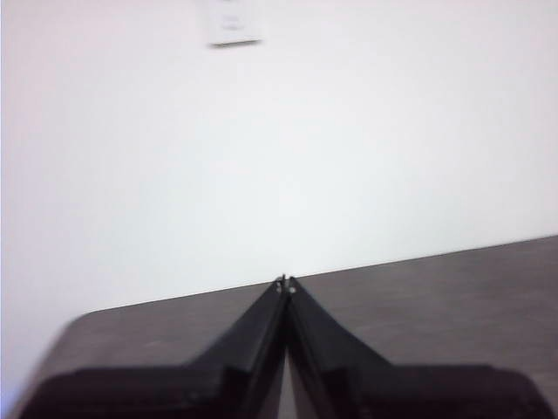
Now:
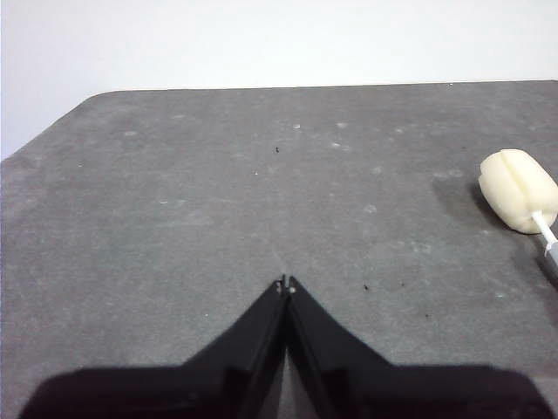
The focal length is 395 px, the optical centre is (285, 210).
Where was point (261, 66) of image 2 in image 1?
[211, 276]
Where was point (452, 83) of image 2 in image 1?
[377, 263]
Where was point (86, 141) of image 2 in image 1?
hidden
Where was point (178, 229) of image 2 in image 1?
out of view
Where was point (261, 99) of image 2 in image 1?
[214, 310]
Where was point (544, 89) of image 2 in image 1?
[452, 261]
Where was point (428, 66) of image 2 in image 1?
[354, 254]
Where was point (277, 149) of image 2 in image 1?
hidden
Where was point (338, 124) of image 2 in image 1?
hidden
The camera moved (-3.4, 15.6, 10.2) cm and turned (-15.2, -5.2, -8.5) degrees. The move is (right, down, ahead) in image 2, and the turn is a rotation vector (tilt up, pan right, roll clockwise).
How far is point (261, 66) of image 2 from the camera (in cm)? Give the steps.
Match in image 1: (211, 276)
Lens distortion: small
Without the rotation = (211, 276) rotated by (15.2, 5.2, 8.5) degrees = (247, 162)
Shift in y = 162 - 66 = 96 px
Pixels from centre = 162 - 210 = -48 px
Depth = (focal length * move down - pixels from centre * move ahead) / shift = (395 * 15.6 - (-48) * 10.2) / 96 = (6162 - (-489.6)) / 96 = 6651.6 / 96 = 69.3 cm
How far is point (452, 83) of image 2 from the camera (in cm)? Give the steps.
Match in image 1: (377, 263)
Lens distortion: small
Without the rotation = (377, 263) rotated by (15.2, 5.2, 8.5) degrees = (414, 174)
Shift in y = 174 - 83 = 91 px
Pixels from centre = 174 - 210 = -36 px
Depth = (focal length * move down - pixels from centre * move ahead) / shift = (395 * 15.6 - (-36) * 10.2) / 91 = (6162 - (-367.2)) / 91 = 6529.2 / 91 = 71.7 cm
